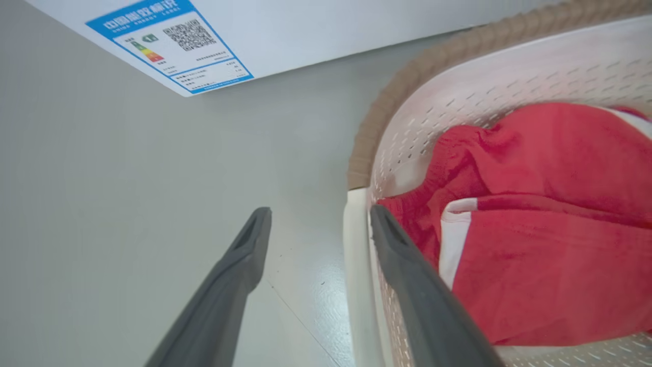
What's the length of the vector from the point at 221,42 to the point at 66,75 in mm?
The distance is about 309 millimeters.
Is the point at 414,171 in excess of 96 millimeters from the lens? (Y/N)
Y
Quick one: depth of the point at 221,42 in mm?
I'd say 187 millimeters.
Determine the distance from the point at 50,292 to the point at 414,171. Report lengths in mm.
Roughly 496 millimeters.
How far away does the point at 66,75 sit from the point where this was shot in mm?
Approximately 323 millimeters.
